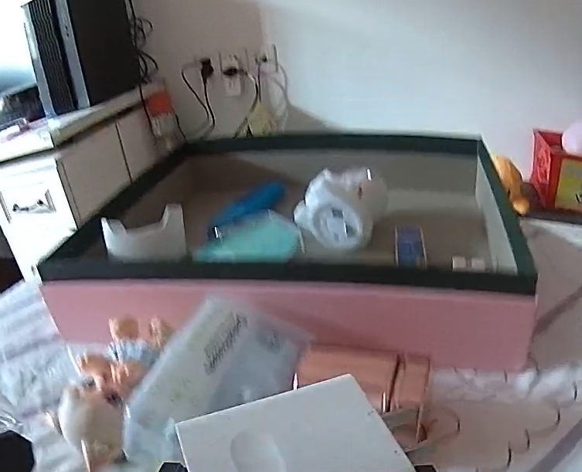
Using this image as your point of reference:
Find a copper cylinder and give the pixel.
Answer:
(366, 377)

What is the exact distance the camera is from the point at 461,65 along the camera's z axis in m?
1.20

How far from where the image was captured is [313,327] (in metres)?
0.23

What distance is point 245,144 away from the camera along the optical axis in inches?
17.43

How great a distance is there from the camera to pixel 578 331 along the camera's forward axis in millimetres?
236

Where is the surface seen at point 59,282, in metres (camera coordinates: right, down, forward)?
(-0.138, 0.022, 0.261)

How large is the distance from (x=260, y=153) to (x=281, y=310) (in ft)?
0.79

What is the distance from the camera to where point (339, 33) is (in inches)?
49.19

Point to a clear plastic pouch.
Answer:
[219, 369]

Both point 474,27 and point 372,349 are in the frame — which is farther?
point 474,27

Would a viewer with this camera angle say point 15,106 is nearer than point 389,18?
No

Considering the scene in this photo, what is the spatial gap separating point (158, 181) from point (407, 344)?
0.27 meters

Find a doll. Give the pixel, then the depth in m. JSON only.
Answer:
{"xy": [96, 408], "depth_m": 0.187}

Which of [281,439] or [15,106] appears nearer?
[281,439]

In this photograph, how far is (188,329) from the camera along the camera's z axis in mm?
202

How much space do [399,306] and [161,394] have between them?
113 millimetres

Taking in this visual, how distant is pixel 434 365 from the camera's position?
0.741 ft

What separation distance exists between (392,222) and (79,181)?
0.94 m

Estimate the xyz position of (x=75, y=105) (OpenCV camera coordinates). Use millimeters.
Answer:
(-569, -382, 1172)

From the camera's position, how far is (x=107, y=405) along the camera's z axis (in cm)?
18.9

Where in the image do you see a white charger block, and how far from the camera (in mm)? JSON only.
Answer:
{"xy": [297, 470], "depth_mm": 94}
